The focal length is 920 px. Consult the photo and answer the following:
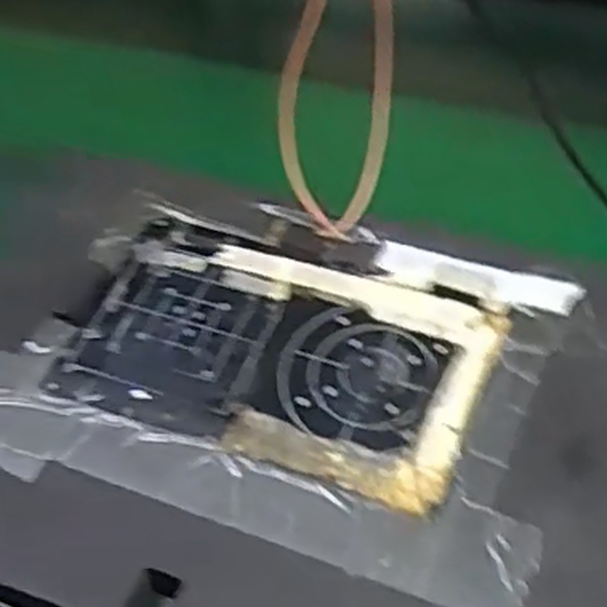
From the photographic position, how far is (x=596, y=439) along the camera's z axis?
1.389ft

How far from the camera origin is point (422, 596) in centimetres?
38.0

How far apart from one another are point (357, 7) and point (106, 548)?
18.26 inches

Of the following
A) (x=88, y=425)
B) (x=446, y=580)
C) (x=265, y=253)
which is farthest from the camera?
(x=265, y=253)

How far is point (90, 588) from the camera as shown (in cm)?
39.2

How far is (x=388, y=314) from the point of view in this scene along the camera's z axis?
47.1cm

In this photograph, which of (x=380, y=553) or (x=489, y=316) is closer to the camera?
(x=380, y=553)

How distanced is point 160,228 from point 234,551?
200mm

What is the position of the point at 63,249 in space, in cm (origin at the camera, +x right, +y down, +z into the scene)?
(-13.4, -3.0, 51.1)

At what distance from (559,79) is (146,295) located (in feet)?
1.296

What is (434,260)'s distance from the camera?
48.6 centimetres

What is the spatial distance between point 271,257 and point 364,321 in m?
0.066

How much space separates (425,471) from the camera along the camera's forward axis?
0.418m

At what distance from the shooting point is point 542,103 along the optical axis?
71.2cm

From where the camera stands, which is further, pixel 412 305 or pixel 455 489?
pixel 412 305

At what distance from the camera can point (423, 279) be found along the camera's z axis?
0.480 metres

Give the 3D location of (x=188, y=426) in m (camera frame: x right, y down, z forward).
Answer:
(-0.055, 0.059, 0.438)

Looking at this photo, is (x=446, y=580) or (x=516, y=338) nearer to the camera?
(x=446, y=580)

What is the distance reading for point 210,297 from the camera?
488mm

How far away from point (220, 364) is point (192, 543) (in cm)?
9.8

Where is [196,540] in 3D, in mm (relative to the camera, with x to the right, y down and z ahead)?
(-47, 105, 401)

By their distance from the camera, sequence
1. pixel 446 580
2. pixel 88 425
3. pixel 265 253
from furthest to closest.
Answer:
pixel 265 253 > pixel 88 425 > pixel 446 580

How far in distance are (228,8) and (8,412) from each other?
48.7 cm
